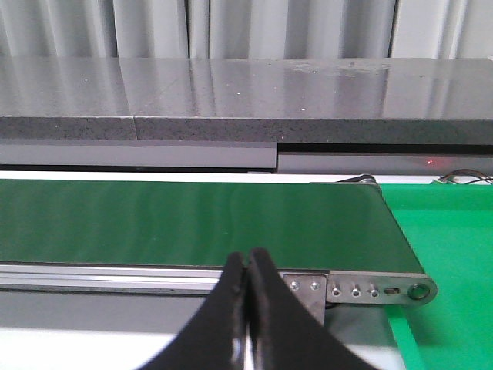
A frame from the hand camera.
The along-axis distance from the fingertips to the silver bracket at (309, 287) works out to 0.151 m.
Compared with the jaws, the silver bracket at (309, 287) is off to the right.
